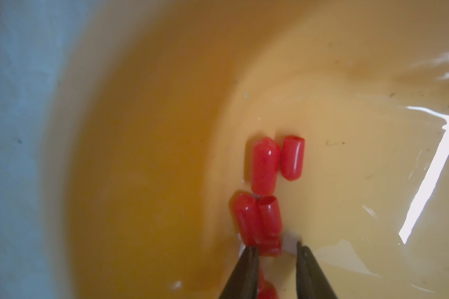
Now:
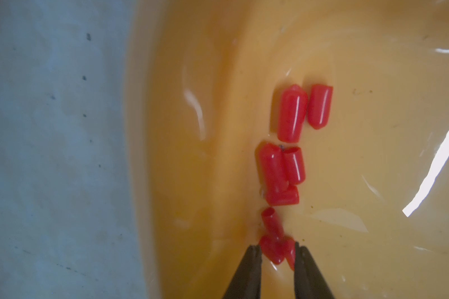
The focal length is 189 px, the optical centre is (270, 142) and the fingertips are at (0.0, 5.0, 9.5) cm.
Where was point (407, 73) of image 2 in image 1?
[376, 127]
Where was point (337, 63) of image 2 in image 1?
[308, 116]
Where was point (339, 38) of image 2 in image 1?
[308, 92]
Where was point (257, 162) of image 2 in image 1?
[232, 212]
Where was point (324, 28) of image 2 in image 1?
[292, 83]
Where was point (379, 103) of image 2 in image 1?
[352, 155]
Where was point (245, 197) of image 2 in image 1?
[222, 247]
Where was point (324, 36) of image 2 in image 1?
[293, 91]
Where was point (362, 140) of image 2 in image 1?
[337, 190]
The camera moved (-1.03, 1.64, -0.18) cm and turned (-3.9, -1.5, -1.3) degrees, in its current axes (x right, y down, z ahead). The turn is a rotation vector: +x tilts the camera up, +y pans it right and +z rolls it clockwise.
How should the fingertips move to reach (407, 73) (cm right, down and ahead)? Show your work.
In image 1: (376, 127)
Lens distortion: small
Without the rotation = (376, 127) rotated by (3.9, 1.5, 1.3) degrees = (384, 116)
Shift in y = 116 - 73 = 43 px
Pixels from centre = 116 - 142 = -26 px
Depth = (focal length × move down - pixels from centre × move ahead) / shift = (189 × 1.64 - (-26) × (-0.18)) / 43 = (309.96 - 4.68) / 43 = 305.28 / 43 = 7.1 cm
Right of the camera = (x - centre x) × depth / focal length = (407 - 270) × 7.1 / 189 = 5.1 cm
Down from the camera = (y - centre y) × depth / focal length = (73 - 142) × 7.1 / 189 = -2.6 cm
Offset = (right, down, depth) - fingertips = (5.1, -2.6, 7.1) - (0.0, 5.0, 9.5) = (5.1, -7.6, -2.4) cm
Is that point where the fingertips would close? no
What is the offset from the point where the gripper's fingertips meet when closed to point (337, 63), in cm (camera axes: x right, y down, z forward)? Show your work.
In image 1: (308, 116)
Lens distortion: small
Without the rotation = (308, 116) rotated by (3.9, 1.5, 1.3) degrees = (314, 104)
Shift in y = 104 - 63 = 41 px
Pixels from centre = 104 - 142 = -38 px
Depth = (focal length × move down - pixels from centre × move ahead) / shift = (189 × 1.64 - (-38) × (-0.18)) / 41 = (309.96 - 6.84) / 41 = 303.12 / 41 = 7.4 cm
Right of the camera ≈ 2.6 cm
Down from the camera ≈ -2.9 cm
Offset = (right, down, depth) - fingertips = (2.6, -2.9, 7.4) - (0.0, 5.0, 9.5) = (2.6, -7.9, -2.1) cm
Is that point where the fingertips would close? no
